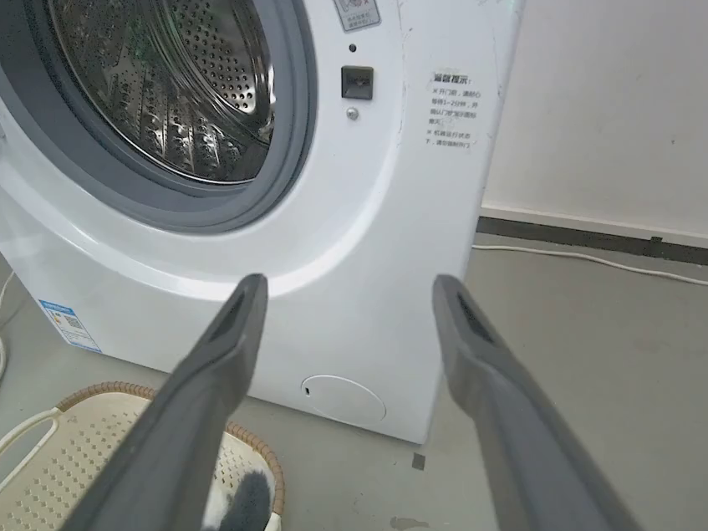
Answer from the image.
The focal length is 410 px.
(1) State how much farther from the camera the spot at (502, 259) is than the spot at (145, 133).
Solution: The depth gap between the spot at (145, 133) and the farther spot at (502, 259) is 0.350 metres.
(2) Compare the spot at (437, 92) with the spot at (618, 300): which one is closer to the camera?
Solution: Of the spot at (437, 92) and the spot at (618, 300), nearest the camera position is the spot at (437, 92).
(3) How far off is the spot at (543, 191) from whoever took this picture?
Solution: From where the picture was taken, the spot at (543, 191) is about 0.838 metres away.
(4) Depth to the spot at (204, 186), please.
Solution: The camera depth at the spot at (204, 186) is 0.486 metres.
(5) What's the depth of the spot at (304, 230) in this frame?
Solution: Looking through the camera, the spot at (304, 230) is about 0.386 metres away.
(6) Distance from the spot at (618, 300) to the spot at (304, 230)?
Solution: The actual distance between the spot at (304, 230) and the spot at (618, 300) is close to 0.675 metres.
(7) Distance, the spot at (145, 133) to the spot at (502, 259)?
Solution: As the crow flies, the spot at (145, 133) to the spot at (502, 259) is 0.698 metres.
